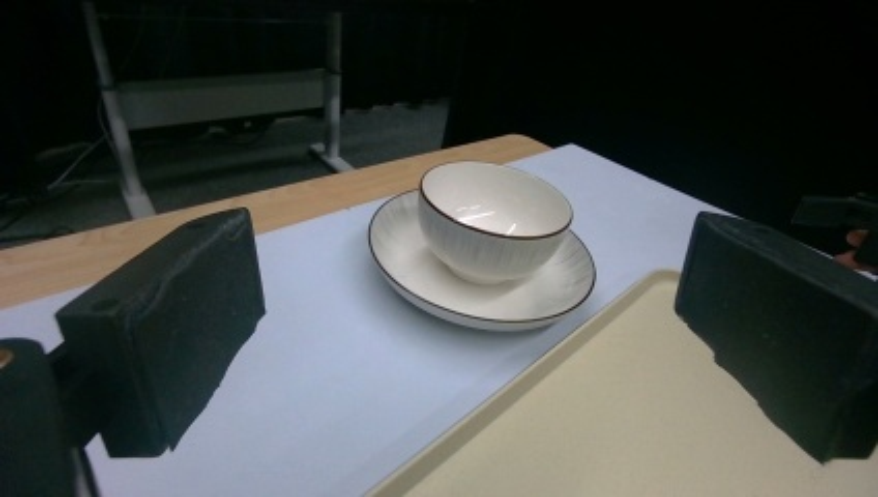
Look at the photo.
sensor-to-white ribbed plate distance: 34.3 centimetres
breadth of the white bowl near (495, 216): 11.0 centimetres
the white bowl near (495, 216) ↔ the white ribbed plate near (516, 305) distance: 8.6 centimetres
